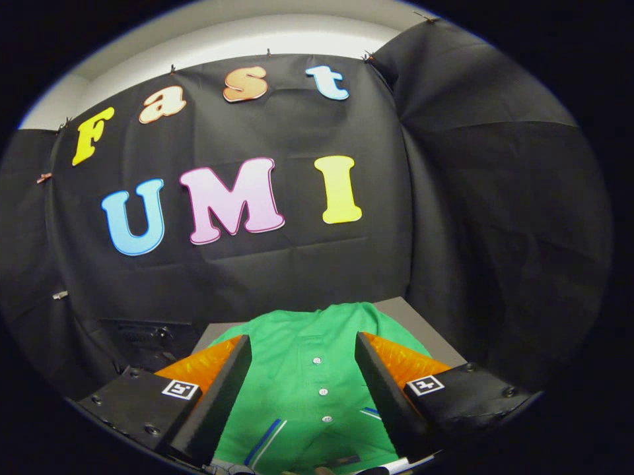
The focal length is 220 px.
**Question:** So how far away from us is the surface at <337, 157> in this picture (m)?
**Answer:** That's 0.791 m.

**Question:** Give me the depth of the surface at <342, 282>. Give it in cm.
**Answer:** I'd say 84.9 cm.

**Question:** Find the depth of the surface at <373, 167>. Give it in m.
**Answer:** Maybe 0.819 m.

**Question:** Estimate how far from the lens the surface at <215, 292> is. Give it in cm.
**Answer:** I'd estimate 72.9 cm.

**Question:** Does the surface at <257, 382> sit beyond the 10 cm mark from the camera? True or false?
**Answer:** True

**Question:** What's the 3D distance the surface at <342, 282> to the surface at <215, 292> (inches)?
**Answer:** Roughly 19.7 in in a straight line.

